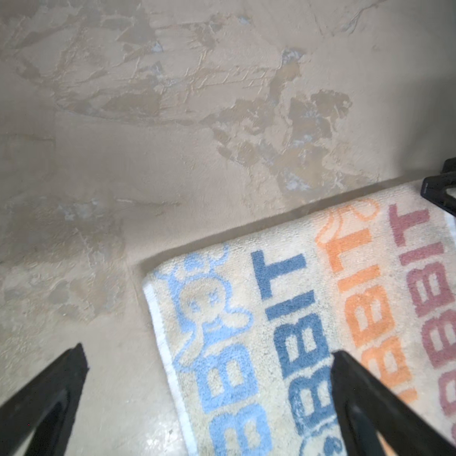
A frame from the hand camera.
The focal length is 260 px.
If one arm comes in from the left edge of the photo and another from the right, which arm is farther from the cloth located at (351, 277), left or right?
left
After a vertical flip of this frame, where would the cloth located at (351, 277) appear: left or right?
right
